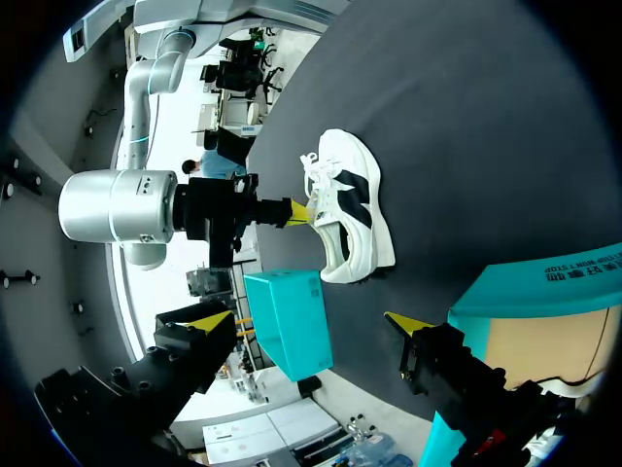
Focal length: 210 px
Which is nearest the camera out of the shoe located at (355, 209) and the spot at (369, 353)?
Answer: The shoe located at (355, 209) is in front.
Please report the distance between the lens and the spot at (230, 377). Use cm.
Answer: Looks like 269.2 cm.
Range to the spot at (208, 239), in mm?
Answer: The depth is 214 mm.
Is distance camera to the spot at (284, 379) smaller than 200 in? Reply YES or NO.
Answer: YES.
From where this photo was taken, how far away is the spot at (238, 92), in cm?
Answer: Roughly 260.3 cm from the viewpoint.
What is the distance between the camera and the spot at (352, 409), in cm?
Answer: I'd say 170.8 cm.
